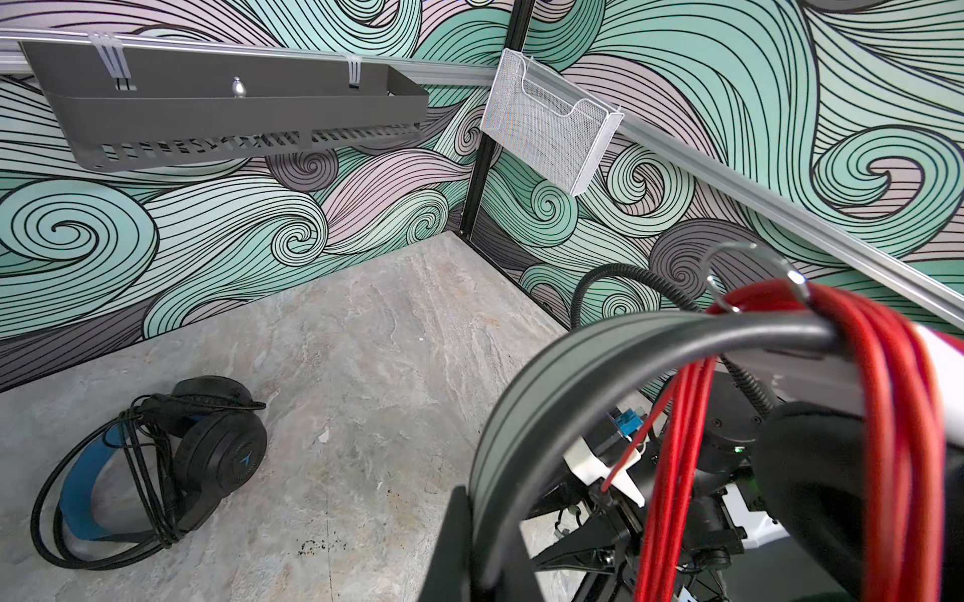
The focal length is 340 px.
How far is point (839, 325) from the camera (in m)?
0.066
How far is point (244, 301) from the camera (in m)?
0.667
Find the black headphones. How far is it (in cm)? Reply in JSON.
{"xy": [206, 415], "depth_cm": 42.6}
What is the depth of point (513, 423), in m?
0.072
